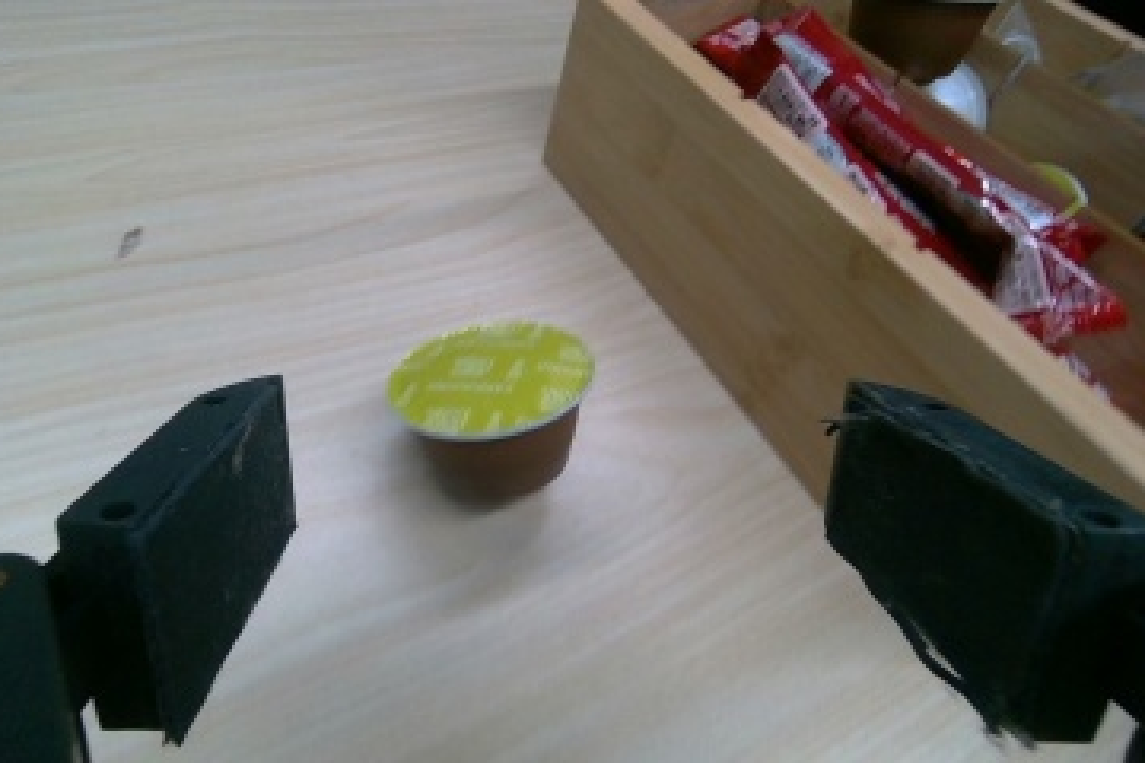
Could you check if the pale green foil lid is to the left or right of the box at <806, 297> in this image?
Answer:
Left.
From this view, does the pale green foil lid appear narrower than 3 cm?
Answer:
Nope.
